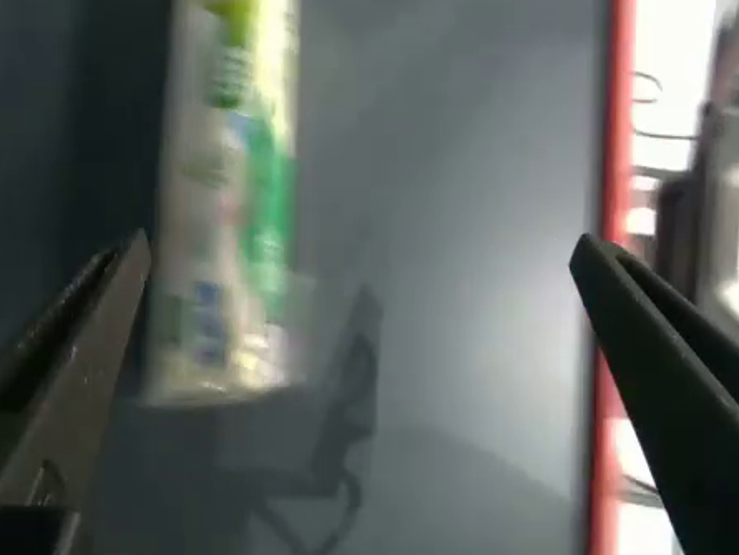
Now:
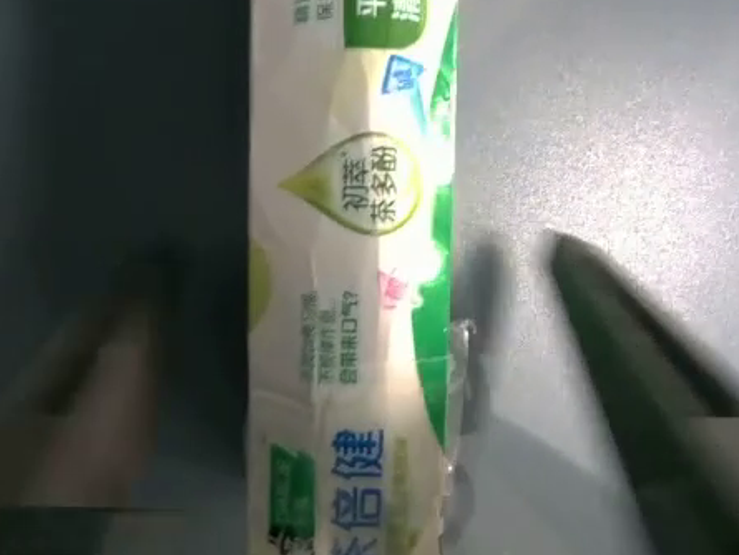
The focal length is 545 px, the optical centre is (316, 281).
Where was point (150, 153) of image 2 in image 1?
[133, 183]
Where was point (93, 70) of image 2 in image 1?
[105, 138]
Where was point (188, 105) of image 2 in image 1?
[157, 157]
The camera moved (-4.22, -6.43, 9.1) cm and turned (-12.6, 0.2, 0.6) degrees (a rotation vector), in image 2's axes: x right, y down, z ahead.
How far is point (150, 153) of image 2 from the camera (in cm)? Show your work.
Same point in image 1: (133, 183)
Lens distortion: small
Corrected for the turn = (133, 183) rotated by (12.6, -0.2, -0.6) degrees = (117, 54)
Parallax in y = 54 - 153 = -99 px
Pixels from centre = 54 - 281 = -227 px
Depth = (focal length * move down - pixels from centre * move ahead) / parallax = (545 * (-6.43) - (-227) * 9.1) / (-99) = (-3504.35 - (-2065.7)) / (-99) = -1438.65 / (-99) = 14.5 cm
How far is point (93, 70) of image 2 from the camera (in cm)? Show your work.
Same point in image 1: (105, 138)
Lens distortion: small
Corrected for the turn = (105, 138) rotated by (12.6, -0.2, -0.6) degrees = (82, 2)
Parallax in y = 2 - 70 = -68 px
Pixels from centre = 2 - 281 = -279 px
Depth = (focal length * move down - pixels from centre * move ahead) / parallax = (545 * (-6.43) - (-279) * 9.1) / (-68) = (-3504.35 - (-2538.9)) / (-68) = -965.45 / (-68) = 14.2 cm
